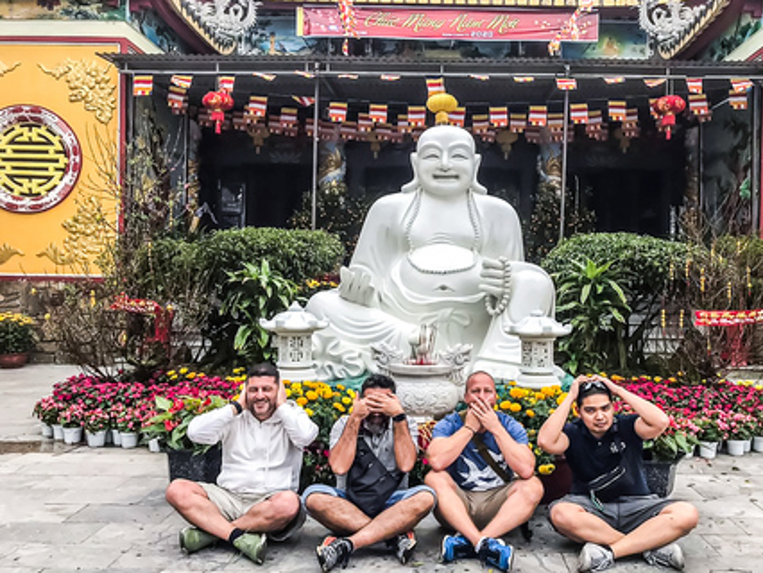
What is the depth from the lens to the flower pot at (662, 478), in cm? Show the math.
Opposite edges: (660, 461), (661, 497)
Actual size parallel to the image plane ≈ 18.8 cm
Apparent size = √((661 − 660)² + (497 − 461)²) = 36 px
Focal length ≈ 740 px
Depth = focal length × actual size / apparent size = 740 × 18.8 / 36 = 386.4 cm
